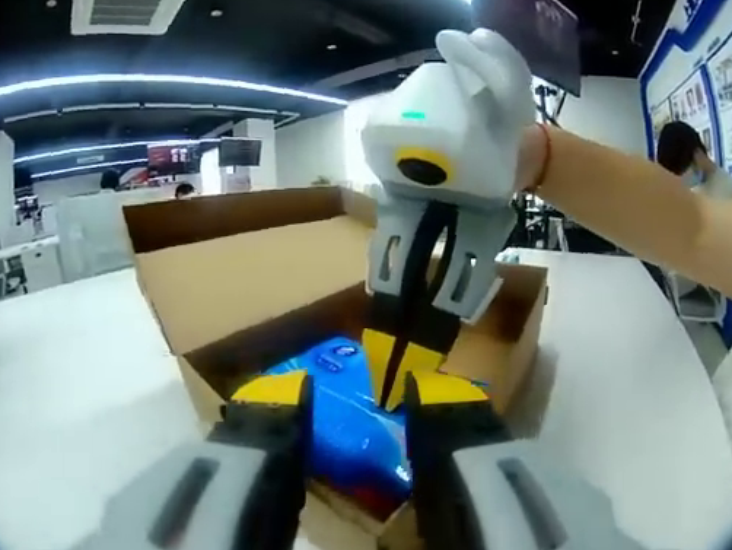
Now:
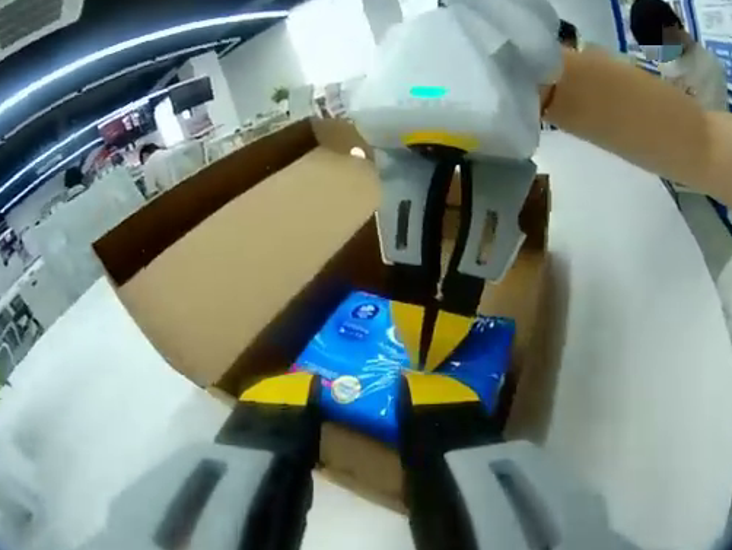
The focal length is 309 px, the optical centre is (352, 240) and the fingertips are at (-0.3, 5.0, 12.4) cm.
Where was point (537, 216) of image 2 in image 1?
[527, 303]
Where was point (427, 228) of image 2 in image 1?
[411, 264]
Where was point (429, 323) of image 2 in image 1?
[398, 352]
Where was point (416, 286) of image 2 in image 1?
[391, 319]
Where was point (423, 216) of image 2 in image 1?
[408, 252]
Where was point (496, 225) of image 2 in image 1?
[473, 266]
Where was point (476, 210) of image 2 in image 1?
[456, 251]
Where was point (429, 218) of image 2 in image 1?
[414, 255]
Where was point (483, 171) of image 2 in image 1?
[467, 218]
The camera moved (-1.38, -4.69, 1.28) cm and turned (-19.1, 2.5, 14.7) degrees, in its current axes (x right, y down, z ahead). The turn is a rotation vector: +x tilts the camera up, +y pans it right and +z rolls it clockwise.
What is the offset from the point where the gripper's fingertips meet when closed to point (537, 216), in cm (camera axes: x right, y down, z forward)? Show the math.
Match in image 1: (527, 303)
Lens distortion: too large to triangulate
Estimated depth ≈ 27.7 cm
Right of the camera ≈ 19.1 cm
Down from the camera ≈ -2.4 cm
Offset = (right, down, depth) - fingertips = (19.1, -2.4, 27.7) - (-0.3, 5.0, 12.4) = (19.4, -7.4, 15.3) cm
If I closed now, would that point be between the fingertips? no
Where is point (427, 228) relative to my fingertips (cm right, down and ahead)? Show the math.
Match in image 1: (411, 264)
Lens distortion: small
Without the rotation = (411, 264) rotated by (19.1, -2.5, -14.7) degrees = (390, 146)
Shift in y = 146 - 228 = -82 px
Pixels from centre = 146 - 240 = -94 px
Depth = (focal length × move down - pixels from centre × move ahead) / shift = (309 × (-4.69) - (-94) × 1.28) / (-82) = (-1449.21 - (-120.32)) / (-82) = -1328.89 / (-82) = 16.2 cm
Right of the camera = (x - centre x) × depth / focal length = (427 - 352) × 16.2 / 309 = 3.9 cm
Down from the camera = (y - centre y) × depth / focal length = (228 - 240) × 16.2 / 309 = -0.6 cm
Offset = (right, down, depth) - fingertips = (3.9, -0.6, 16.2) - (-0.3, 5.0, 12.4) = (4.2, -5.6, 3.8) cm
If I closed now, would that point be between the fingertips? no
